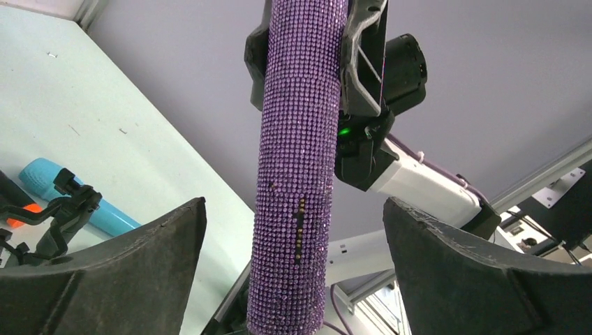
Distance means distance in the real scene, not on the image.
**Question:** How far would I have to move to get from pixel (202, 260) to pixel (413, 296) in a straight line?
**Answer:** About 48.6 cm

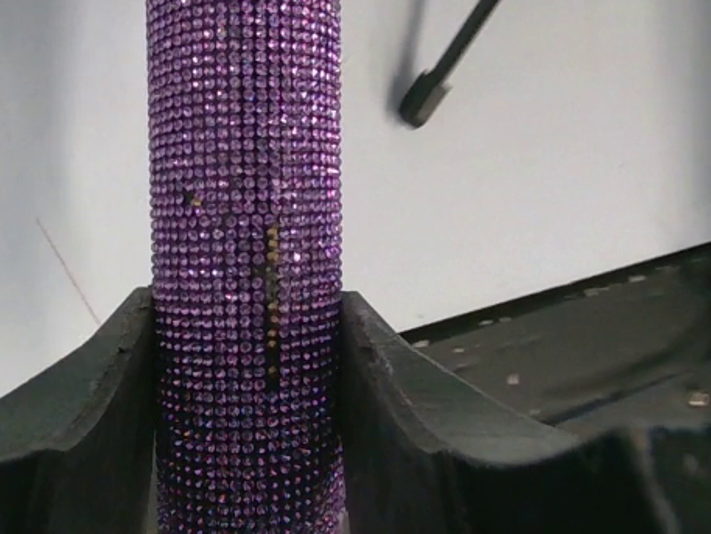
**Question:** How far would I have to move to get from pixel (433, 101) to pixel (347, 407) in a straight line?
**Answer:** About 17.7 cm

